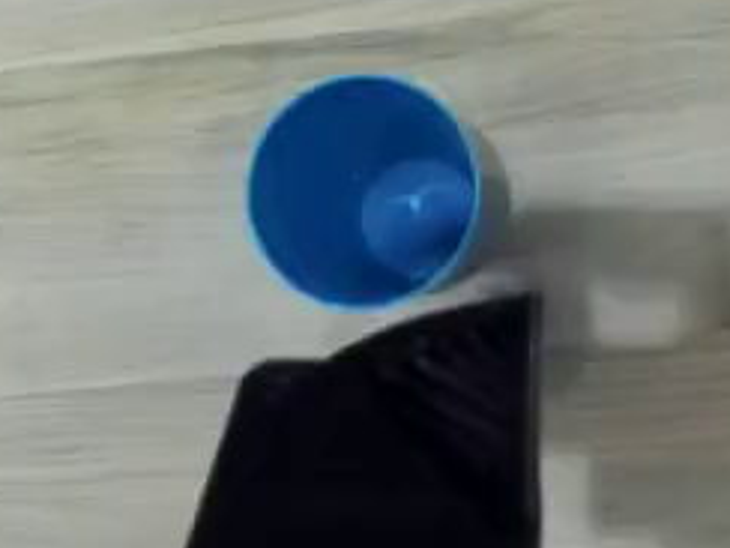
<question>Tell me which of the spot at pixel (719, 34) and the spot at pixel (79, 58) sits nearer to the lens. Tell me briefly.</question>
<answer>The spot at pixel (719, 34) is the nearer one.</answer>
<question>Compute the depth of the spot at pixel (534, 94) in camera coordinates. (Unit: centimeters) Roughly is fine. Tell me briefly.</question>
<answer>Close to 44 cm.</answer>
<question>Tell me the distance from the viewpoint to the spot at pixel (507, 145). (Unit: centimeters) Roughly is fine. Tell me briefly.</question>
<answer>Maybe 44 cm.</answer>
<question>Where along the depth axis is the spot at pixel (145, 133), counting from the camera? (Unit: centimeters) Roughly is fine. Tell me briefly.</question>
<answer>Looks like 48 cm.</answer>
